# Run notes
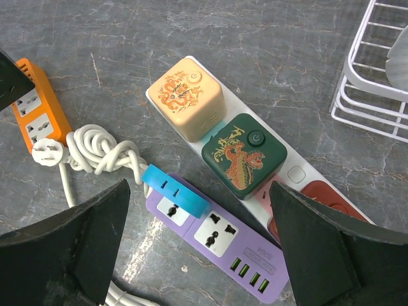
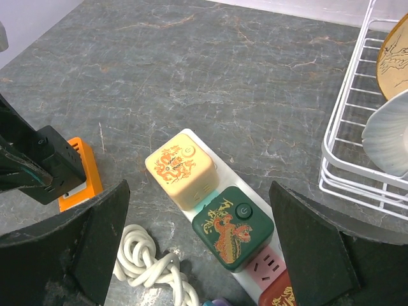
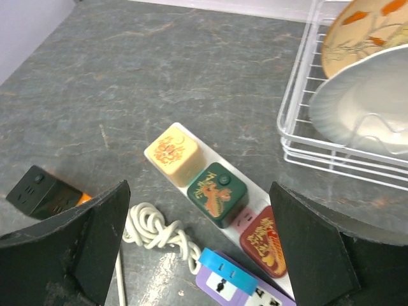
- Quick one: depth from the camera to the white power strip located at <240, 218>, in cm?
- 32.6cm
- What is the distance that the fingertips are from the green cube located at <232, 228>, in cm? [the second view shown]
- 8.2cm
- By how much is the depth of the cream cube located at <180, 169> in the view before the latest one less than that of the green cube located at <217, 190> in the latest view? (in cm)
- 3.9cm
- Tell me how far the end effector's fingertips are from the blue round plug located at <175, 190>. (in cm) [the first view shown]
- 6.0cm
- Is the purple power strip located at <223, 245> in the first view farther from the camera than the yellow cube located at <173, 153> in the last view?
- no
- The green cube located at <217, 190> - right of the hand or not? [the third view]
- yes
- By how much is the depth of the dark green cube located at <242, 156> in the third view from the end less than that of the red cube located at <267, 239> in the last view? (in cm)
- 4.8cm
